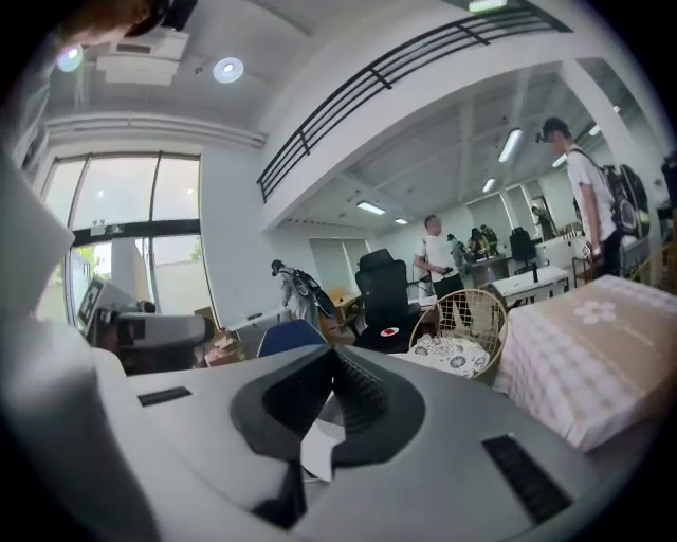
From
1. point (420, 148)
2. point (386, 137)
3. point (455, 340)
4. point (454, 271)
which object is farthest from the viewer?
point (420, 148)

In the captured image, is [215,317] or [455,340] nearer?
[455,340]

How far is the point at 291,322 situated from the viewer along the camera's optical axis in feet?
3.33

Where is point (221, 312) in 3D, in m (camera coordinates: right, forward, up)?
(-1.834, 2.185, -0.732)

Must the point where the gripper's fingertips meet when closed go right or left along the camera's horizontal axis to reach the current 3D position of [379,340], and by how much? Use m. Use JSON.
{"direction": "right", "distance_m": 0.343}

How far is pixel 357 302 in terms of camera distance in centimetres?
388.1

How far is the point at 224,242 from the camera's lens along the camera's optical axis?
2.50m

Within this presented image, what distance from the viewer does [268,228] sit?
2.97m

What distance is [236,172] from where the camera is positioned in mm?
2912

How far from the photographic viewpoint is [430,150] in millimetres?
2102

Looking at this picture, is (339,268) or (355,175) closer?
(355,175)

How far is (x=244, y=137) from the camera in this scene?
291.2cm

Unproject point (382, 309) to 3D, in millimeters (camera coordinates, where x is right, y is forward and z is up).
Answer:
(429, 1423, -395)

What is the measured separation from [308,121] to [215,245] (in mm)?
2625

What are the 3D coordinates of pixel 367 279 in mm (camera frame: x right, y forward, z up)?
(302, 1516, -124)

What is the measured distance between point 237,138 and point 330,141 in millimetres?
2851

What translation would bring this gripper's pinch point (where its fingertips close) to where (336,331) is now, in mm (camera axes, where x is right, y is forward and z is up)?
(22, 3362, -1416)

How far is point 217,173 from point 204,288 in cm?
236.4

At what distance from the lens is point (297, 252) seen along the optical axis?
3.65 meters

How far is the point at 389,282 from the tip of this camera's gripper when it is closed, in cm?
138.4

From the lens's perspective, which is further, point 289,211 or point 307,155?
point 289,211

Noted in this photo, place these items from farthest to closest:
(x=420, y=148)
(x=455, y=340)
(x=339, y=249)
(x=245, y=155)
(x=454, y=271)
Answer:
1. (x=339, y=249)
2. (x=245, y=155)
3. (x=420, y=148)
4. (x=454, y=271)
5. (x=455, y=340)

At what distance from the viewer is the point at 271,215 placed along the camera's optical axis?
276.2 centimetres

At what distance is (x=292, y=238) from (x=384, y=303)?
283.8 cm

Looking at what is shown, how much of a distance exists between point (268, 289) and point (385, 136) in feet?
9.83

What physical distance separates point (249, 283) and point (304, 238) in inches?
69.31

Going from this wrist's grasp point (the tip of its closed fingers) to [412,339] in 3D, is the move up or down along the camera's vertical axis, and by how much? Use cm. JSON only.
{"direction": "down", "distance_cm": 38.2}
